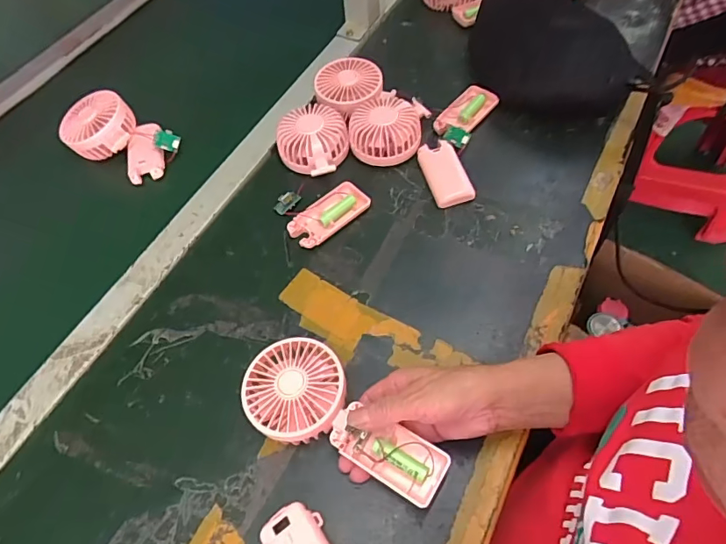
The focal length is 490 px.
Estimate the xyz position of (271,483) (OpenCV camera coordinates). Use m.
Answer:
(-0.078, 0.181, 0.416)

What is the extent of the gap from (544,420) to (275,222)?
0.350 meters

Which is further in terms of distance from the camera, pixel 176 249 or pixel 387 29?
pixel 387 29

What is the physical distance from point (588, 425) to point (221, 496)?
1.015ft

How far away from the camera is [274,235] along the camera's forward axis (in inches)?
21.96

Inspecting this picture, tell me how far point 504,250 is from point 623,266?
523mm

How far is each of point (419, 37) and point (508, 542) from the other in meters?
0.661

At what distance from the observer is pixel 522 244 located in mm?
530

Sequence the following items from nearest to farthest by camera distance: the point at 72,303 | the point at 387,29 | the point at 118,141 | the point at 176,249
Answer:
the point at 176,249
the point at 118,141
the point at 387,29
the point at 72,303

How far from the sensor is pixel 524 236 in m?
0.534

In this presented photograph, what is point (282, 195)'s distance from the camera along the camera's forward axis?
0.571 metres

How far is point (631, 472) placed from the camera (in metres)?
0.283

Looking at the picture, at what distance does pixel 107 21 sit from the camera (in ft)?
2.551

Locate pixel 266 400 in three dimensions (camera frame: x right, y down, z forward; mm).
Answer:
(-82, 108, 410)

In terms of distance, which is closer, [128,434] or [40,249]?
[128,434]

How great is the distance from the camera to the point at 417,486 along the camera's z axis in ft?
1.284

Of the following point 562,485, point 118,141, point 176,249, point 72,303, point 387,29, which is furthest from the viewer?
point 72,303

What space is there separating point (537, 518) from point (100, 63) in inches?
34.96

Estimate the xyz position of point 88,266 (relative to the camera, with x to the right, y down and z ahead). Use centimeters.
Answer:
(-49.4, -1.0, 87.6)

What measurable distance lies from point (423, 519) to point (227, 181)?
0.427 m

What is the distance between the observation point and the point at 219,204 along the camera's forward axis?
58.3cm

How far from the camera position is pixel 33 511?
0.414m

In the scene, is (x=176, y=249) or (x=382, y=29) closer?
(x=176, y=249)
